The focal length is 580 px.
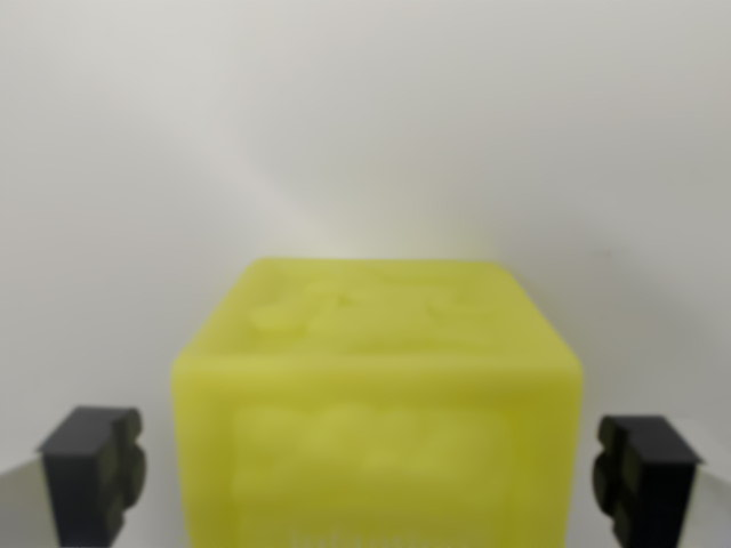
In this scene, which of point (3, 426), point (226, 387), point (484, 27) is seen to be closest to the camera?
point (226, 387)

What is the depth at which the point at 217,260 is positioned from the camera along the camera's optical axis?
0.124m

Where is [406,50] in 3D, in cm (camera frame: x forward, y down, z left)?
(11.3, -4.4, -0.6)

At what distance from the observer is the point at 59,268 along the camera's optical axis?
0.407 ft

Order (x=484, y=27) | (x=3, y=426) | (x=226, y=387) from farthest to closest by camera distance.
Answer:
(x=3, y=426) > (x=484, y=27) > (x=226, y=387)

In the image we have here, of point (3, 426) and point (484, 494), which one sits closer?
point (484, 494)

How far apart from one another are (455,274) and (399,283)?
1.3 cm

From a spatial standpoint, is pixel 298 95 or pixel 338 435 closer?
pixel 338 435

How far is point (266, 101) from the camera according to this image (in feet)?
0.378

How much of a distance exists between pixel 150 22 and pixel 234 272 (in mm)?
51

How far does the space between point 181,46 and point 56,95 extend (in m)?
0.027

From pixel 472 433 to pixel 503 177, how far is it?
59 millimetres

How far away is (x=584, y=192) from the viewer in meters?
0.121

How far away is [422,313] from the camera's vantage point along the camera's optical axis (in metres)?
0.096

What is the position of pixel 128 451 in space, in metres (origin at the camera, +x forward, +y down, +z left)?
(0.101, 0.031, 0.043)

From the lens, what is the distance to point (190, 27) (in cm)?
11.1

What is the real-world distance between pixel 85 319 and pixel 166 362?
20 mm

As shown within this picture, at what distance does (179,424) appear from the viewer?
78mm

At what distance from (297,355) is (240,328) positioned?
0.50 inches

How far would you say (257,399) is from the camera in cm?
7.8

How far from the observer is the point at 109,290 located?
0.126m

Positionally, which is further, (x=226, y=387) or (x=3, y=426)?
(x=3, y=426)

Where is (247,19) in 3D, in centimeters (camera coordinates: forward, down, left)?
(11.1, -4.9, 2.4)
